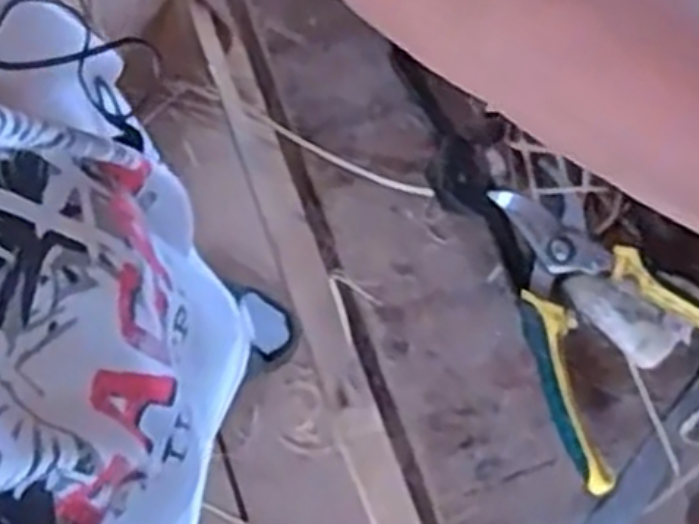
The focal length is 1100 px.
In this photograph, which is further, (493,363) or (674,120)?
(493,363)

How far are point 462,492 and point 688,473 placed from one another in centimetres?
13.2

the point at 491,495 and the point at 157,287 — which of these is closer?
the point at 157,287

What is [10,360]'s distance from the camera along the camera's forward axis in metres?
0.34

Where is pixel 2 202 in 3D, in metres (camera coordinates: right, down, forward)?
(-0.110, -0.019, 0.343)

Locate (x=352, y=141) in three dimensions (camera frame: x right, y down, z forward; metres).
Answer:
(0.002, -0.078, 0.706)

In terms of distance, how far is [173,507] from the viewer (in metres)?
0.45

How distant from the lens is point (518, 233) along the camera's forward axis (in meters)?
0.68

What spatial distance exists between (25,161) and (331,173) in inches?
14.05

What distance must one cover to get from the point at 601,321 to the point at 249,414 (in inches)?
29.30

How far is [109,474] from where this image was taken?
0.38 metres

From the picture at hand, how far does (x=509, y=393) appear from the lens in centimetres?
67.8

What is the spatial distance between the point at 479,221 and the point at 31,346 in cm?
39.5

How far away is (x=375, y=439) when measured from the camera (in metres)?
1.14

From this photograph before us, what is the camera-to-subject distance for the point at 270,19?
0.72 metres

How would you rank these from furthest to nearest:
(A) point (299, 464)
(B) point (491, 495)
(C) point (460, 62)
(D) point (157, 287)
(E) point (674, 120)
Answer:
(A) point (299, 464), (B) point (491, 495), (D) point (157, 287), (C) point (460, 62), (E) point (674, 120)

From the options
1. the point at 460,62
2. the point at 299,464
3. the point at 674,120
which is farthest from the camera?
the point at 299,464

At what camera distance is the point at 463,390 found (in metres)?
0.67

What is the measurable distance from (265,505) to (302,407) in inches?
4.84

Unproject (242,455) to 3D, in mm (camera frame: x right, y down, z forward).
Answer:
(-130, 232, 1339)

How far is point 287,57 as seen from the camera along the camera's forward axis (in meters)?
0.72

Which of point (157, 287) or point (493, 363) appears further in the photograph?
point (493, 363)

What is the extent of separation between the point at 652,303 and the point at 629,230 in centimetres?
5.8
